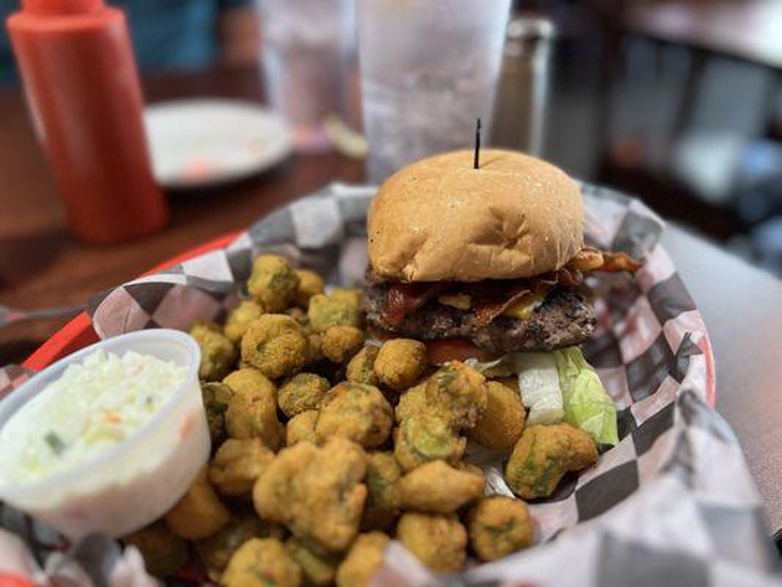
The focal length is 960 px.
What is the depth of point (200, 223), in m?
0.706
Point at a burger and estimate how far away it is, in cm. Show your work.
Location: (483, 256)
Opposite edges: (368, 244), (633, 270)
Size in pixels = sqrt((633 - 368)^2 + (270 - 244)^2) = 266 px
True size: about 14.0 cm
Distance = focal length * true size / size in pixels = 960 * 14.0 / 266 = 50.5 cm
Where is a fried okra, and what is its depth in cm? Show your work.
Location: (316, 492)
Opposite edges: (253, 496), (366, 487)
Size in pixels = sqrt((366 - 253)^2 + (496 - 487)^2) = 113 px
True size: about 5.0 cm
Distance = focal length * true size / size in pixels = 960 * 5.0 / 113 = 42.5 cm
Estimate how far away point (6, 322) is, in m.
0.569
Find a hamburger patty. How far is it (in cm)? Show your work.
Location: (501, 330)
Opposite edges: (368, 319), (592, 327)
Size in pixels = sqrt((592 - 368)^2 + (327 - 319)^2) = 224 px
True size: about 11.8 cm
Distance = focal length * true size / size in pixels = 960 * 11.8 / 224 = 50.6 cm
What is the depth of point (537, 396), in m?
0.500
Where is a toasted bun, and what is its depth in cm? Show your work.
Location: (474, 219)
Opposite edges: (367, 228), (583, 210)
Size in pixels = sqrt((583 - 367)^2 + (228 - 210)^2) = 217 px
True size: about 11.2 cm
Distance = focal length * true size / size in pixels = 960 * 11.2 / 217 = 49.5 cm
